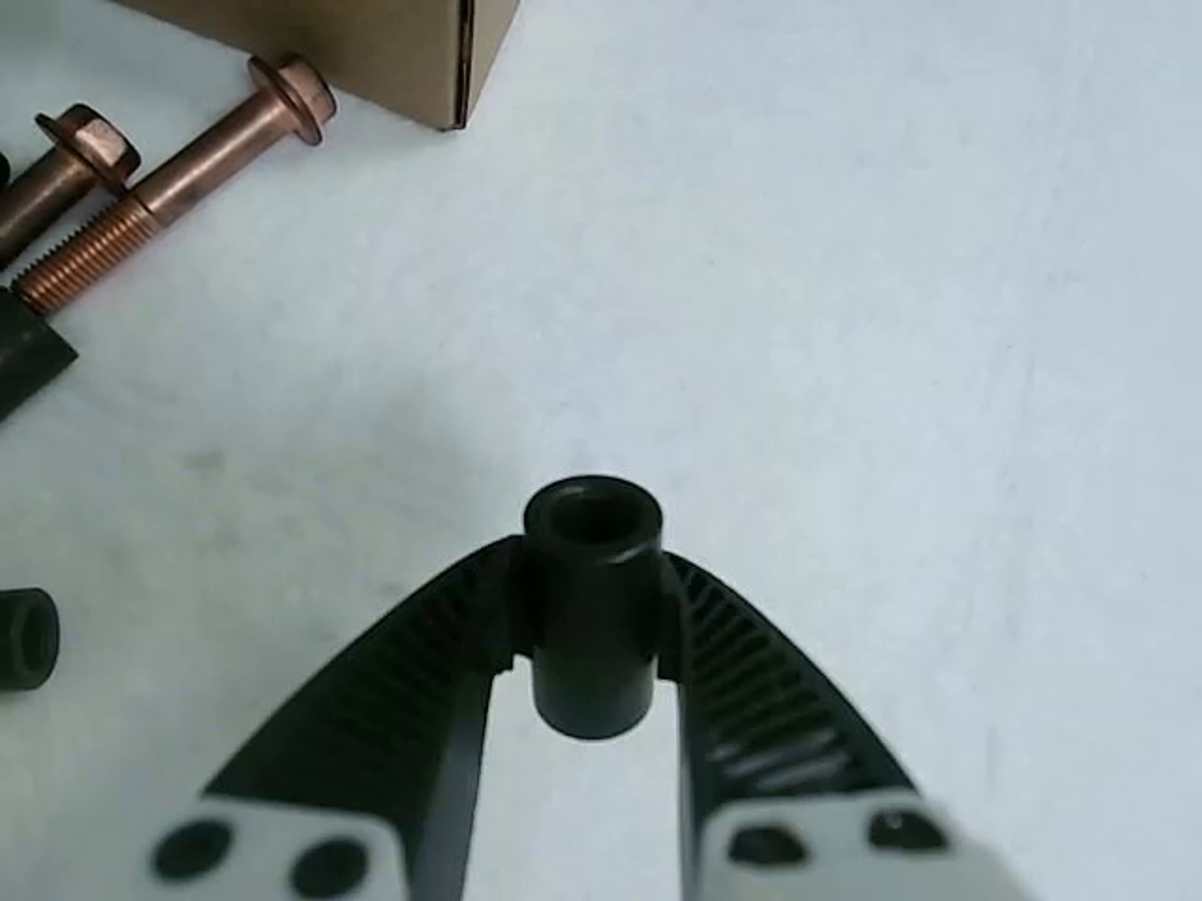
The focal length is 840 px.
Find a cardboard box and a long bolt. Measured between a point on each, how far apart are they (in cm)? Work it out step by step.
Cardboard box: pixel (419, 57), depth ≈ 18.4 cm
Long bolt: pixel (293, 98), depth ≈ 18.2 cm
Offset across the image ≈ 2.8 cm
Depth offset = 18.4 − 18.2 = 0.2 cm
Total distance = √(offset across the image² + depth offset²) = √(2.8² + 0.2²) = 2.8 cm
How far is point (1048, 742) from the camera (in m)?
0.197
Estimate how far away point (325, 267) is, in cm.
19.2
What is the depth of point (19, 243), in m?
0.170
